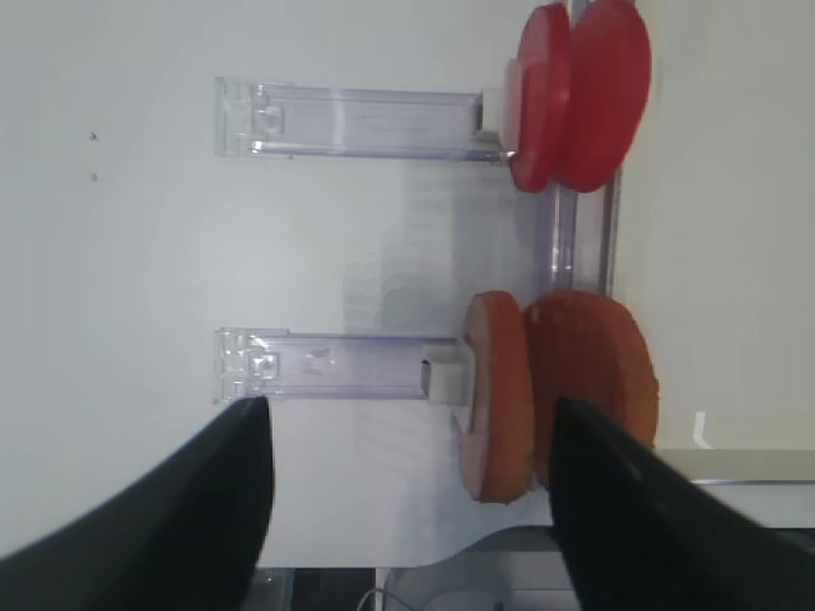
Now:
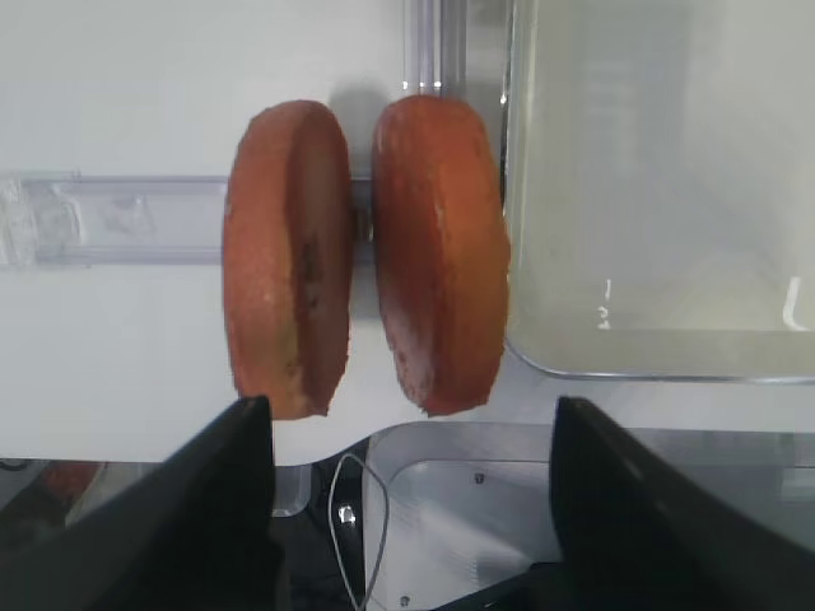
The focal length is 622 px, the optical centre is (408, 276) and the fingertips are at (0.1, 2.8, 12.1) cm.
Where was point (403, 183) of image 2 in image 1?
[570, 345]
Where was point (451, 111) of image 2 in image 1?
[609, 301]
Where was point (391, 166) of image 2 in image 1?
[551, 333]
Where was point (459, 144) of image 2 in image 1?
[624, 323]
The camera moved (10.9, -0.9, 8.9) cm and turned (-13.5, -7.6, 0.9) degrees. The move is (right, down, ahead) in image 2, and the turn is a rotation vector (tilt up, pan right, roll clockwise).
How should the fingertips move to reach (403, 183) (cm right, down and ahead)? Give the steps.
Match in image 1: (570, 345)
Lens distortion: small
Without the rotation = (570, 345) rotated by (13.5, 7.6, -0.9) degrees = (663, 194)
Shift in x = 663 - 403 = 260 px
Pixels from centre = 663 - 408 = 255 px
Depth = (focal length * move right - pixels from centre * move ahead) / shift = (622 * 10.9 - 255 * 8.9) / 260 = (6779.8 - 2269.5) / 260 = 4510.3 / 260 = 17.3 cm
Right of the camera = (x - centre x) * depth / focal length = (403 - 408) * 17.3 / 622 = -0.1 cm
Down from the camera = (y - centre y) * depth / focal length = (183 - 276) * 17.3 / 622 = -2.6 cm
From the fingertips = (right, down, depth) - fingertips = (-0.1, -2.6, 17.3) - (0.1, 2.8, 12.1) = (-0.2, -5.4, 5.2) cm
If I closed now, would that point be between the fingertips? no
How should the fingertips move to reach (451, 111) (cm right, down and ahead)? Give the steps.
Match in image 1: (609, 301)
Lens distortion: small
Without the rotation = (609, 301) rotated by (13.5, 7.6, -0.9) degrees = (709, 146)
Shift in x = 709 - 451 = 258 px
Pixels from centre = 709 - 408 = 301 px
Depth = (focal length * move right - pixels from centre * move ahead) / shift = (622 * 10.9 - 301 * 8.9) / 258 = (6779.8 - 2678.9) / 258 = 4100.9 / 258 = 15.9 cm
Right of the camera = (x - centre x) * depth / focal length = (451 - 408) * 15.9 / 622 = 1.1 cm
Down from the camera = (y - centre y) * depth / focal length = (111 - 276) * 15.9 / 622 = -4.2 cm
From the fingertips = (right, down, depth) - fingertips = (1.1, -4.2, 15.9) - (0.1, 2.8, 12.1) = (1.0, -7.0, 3.8) cm
If I closed now, would that point be between the fingertips? no
